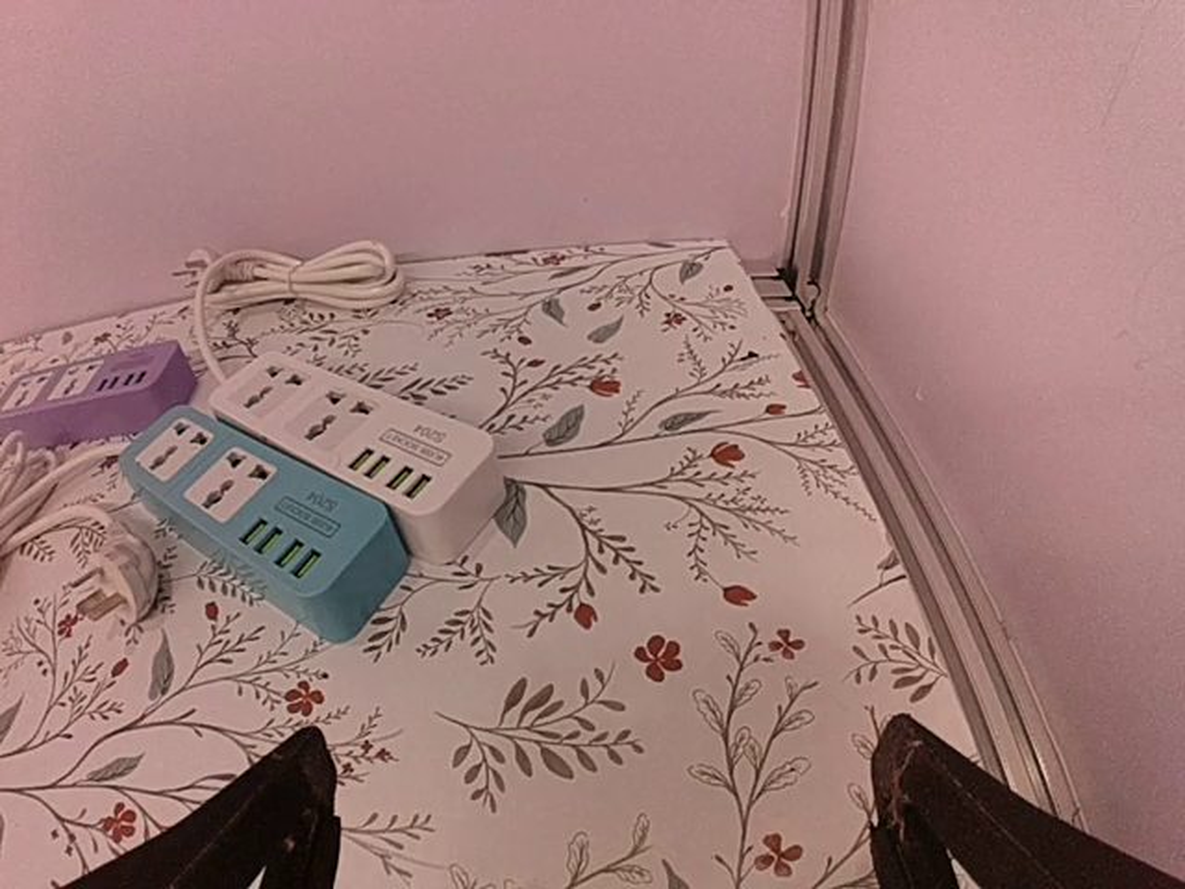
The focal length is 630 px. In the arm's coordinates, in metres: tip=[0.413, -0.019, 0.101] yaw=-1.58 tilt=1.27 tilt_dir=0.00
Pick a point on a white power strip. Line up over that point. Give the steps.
White power strip: pixel (352, 445)
Spot straight below the gripper: (612, 861)
Offset right in the image ~ -0.101 m
Offset up in the image ~ 0.150 m
Image right, in the arm's axes = (cos(yaw), sin(yaw)) = (cos(-1.58), sin(-1.58)) = (-0.009, -1.000)
Image up, in the arm's axes = (-sin(yaw), cos(yaw)) = (1.000, -0.009)
Move = offset right * image right + offset up * image up = -0.101 * (-0.009, -1.000) + 0.150 * (1.000, -0.009) = (0.151, 0.100) m
Goal = tip + move = (0.413, -0.019) + (0.151, 0.100) = (0.564, 0.081) m
Distance to move = sqrt(0.151**2 + 0.100**2) = 0.181 m
Already lined up (within 0.02 m)? 0.181 >= 0.02, so no
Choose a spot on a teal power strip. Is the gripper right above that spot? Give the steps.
Teal power strip: pixel (260, 519)
Spot straight below the gripper: (612, 861)
Offset right in the image ~ -0.131 m
Offset up in the image ~ 0.110 m
Image right, in the arm's axes = (cos(yaw), sin(yaw)) = (cos(-1.58), sin(-1.58)) = (-0.009, -1.000)
Image up, in the arm's axes = (-sin(yaw), cos(yaw)) = (1.000, -0.009)
Move = offset right * image right + offset up * image up = -0.131 * (-0.009, -1.000) + 0.110 * (1.000, -0.009) = (0.111, 0.130) m
Goal = tip + move = (0.413, -0.019) + (0.111, 0.130) = (0.524, 0.111) m
Distance to move = sqrt(0.111**2 + 0.130**2) = 0.171 m
Lined up (within 0.02 m)? 0.171 >= 0.02, so no
